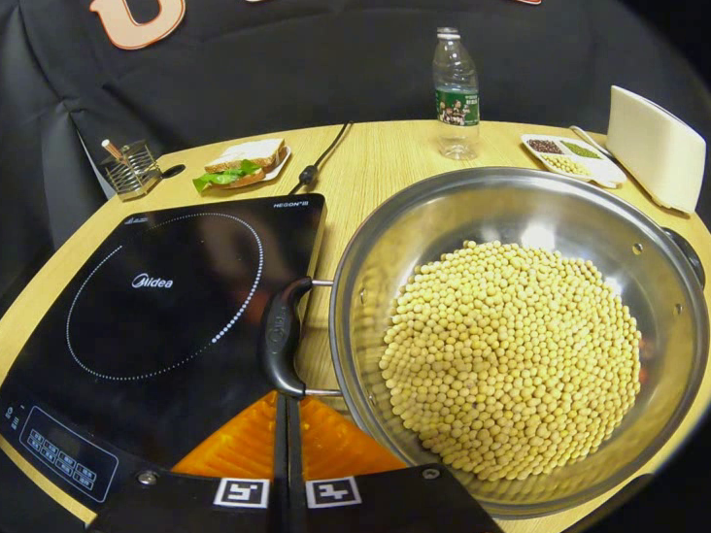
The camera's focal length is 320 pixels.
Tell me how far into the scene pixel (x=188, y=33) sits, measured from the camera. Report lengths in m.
I'd estimate 0.447m.

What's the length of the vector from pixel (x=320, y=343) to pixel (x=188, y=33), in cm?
78.9cm

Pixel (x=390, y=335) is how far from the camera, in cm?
Around 21.8cm.

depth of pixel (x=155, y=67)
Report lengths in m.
Pixel (x=155, y=67) sits about 0.507m away.

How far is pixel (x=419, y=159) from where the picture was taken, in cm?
Roughly 43.5cm from the viewpoint.

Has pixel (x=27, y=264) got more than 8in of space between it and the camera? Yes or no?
Yes.

